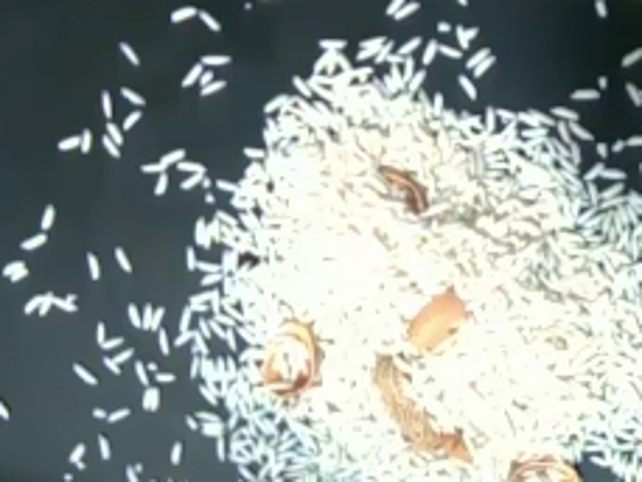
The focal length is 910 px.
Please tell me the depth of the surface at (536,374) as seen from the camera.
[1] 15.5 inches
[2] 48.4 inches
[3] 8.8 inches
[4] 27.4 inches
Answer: 3
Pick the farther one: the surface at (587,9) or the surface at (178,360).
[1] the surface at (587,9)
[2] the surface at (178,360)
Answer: 2
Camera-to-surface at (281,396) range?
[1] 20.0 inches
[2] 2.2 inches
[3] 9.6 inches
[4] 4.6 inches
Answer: 3
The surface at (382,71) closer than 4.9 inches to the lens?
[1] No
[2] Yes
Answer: 1
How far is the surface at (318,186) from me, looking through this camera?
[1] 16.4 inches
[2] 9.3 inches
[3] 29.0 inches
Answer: 2
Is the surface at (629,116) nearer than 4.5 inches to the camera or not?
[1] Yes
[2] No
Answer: 2
